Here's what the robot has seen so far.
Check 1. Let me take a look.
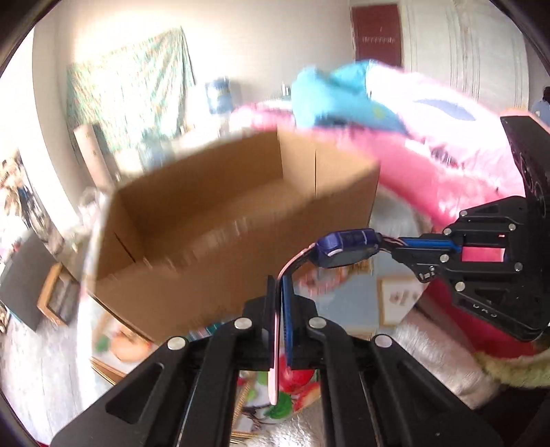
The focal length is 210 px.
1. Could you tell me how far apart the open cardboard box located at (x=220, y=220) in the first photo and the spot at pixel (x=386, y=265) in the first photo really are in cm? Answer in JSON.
{"value_cm": 26.9}
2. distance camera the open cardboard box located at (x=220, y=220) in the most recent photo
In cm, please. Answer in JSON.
{"value_cm": 35.1}
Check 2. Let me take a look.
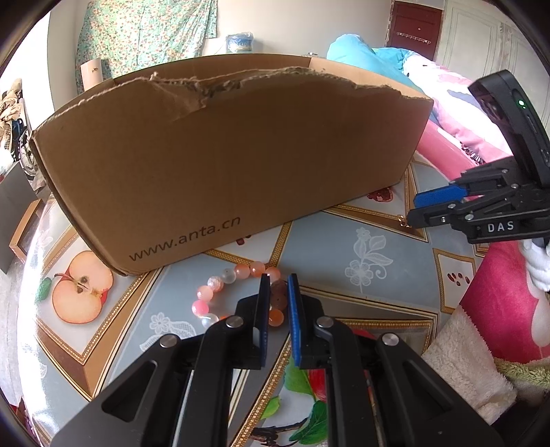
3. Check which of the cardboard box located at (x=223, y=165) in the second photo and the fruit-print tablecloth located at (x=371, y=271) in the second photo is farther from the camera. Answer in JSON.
{"value": "fruit-print tablecloth"}
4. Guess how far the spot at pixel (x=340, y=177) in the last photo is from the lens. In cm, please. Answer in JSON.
{"value_cm": 15.4}
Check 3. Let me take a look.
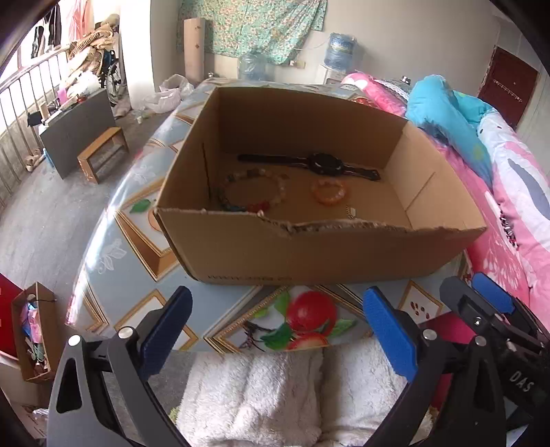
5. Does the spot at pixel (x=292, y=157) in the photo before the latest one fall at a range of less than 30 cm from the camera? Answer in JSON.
{"value": true}
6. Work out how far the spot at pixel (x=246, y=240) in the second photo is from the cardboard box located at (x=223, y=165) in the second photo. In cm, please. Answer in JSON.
{"value_cm": 6.7}
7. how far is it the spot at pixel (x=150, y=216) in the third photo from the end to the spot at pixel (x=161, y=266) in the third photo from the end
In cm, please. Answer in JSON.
{"value_cm": 25.2}
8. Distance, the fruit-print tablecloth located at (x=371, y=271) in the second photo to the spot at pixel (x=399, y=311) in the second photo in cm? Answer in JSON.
{"value_cm": 3.7}
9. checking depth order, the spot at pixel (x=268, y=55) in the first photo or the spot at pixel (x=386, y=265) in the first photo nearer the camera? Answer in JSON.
{"value": "spot at pixel (x=386, y=265) in the first photo"}
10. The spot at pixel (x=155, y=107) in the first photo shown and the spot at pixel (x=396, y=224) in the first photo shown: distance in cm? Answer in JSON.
{"value_cm": 216.5}
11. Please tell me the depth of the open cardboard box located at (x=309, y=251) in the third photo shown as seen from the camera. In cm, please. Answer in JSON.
{"value_cm": 14.1}
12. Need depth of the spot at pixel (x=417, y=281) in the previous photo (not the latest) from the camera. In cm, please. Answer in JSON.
{"value_cm": 13.9}
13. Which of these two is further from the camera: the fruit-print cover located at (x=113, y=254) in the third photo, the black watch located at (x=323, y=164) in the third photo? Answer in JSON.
{"value": "black watch"}
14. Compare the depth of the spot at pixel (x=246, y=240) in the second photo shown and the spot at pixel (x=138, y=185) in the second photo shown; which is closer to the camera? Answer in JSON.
{"value": "spot at pixel (x=138, y=185) in the second photo shown"}
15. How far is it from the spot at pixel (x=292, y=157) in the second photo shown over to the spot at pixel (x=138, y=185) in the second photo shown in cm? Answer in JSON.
{"value_cm": 8.3}
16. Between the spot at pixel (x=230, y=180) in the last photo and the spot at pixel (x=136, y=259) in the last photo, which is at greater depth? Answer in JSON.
{"value": "spot at pixel (x=230, y=180) in the last photo"}
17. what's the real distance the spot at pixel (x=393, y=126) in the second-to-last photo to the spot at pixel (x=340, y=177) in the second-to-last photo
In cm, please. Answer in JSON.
{"value_cm": 6.4}
